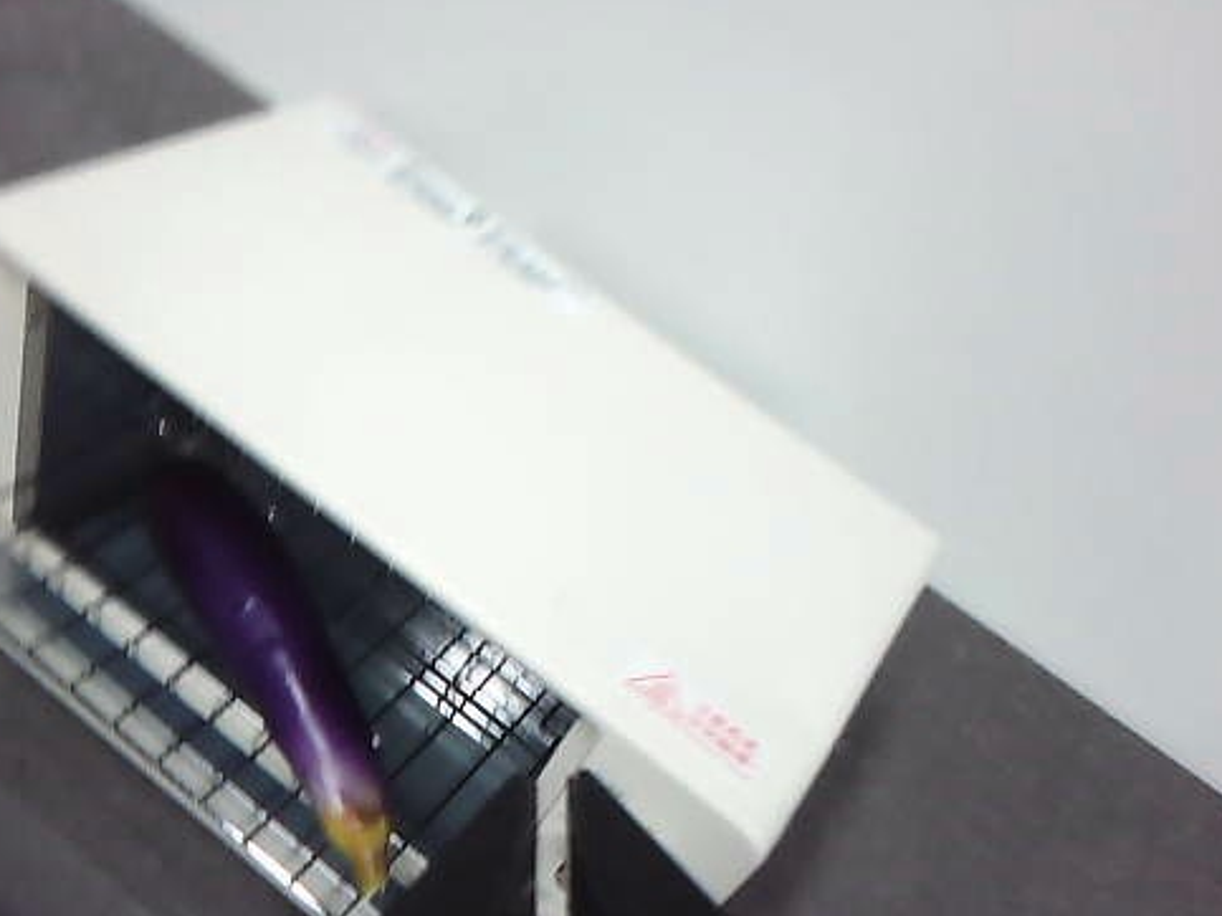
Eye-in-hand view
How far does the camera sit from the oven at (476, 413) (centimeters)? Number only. 43.9
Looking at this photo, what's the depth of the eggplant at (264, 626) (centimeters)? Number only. 46.6
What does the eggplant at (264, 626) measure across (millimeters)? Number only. 39
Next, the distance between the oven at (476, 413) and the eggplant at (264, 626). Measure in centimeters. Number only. 12.5
